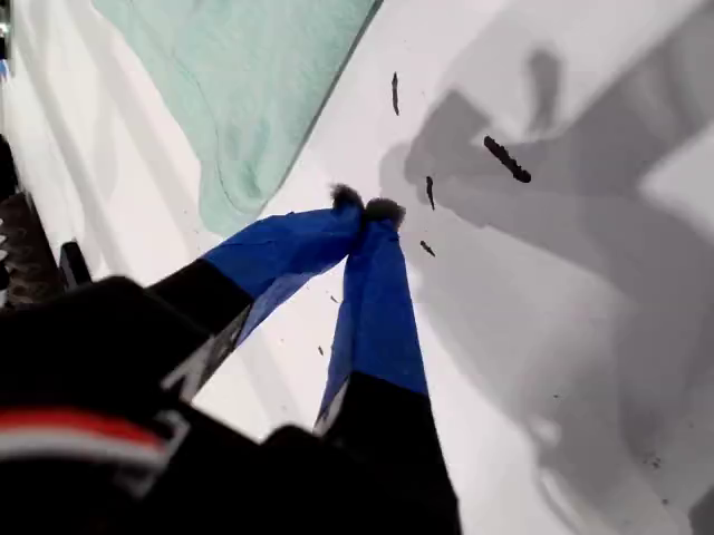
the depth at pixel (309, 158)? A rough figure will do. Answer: 177mm.
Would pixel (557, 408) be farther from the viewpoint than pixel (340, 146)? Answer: Nope.
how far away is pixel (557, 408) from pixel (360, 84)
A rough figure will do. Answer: 98mm.
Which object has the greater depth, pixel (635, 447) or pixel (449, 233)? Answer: Pixel (449, 233).
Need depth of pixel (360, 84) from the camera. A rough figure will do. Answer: 149mm.
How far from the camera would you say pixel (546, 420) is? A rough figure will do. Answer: 136mm.
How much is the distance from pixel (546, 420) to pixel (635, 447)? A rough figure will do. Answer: 21mm.
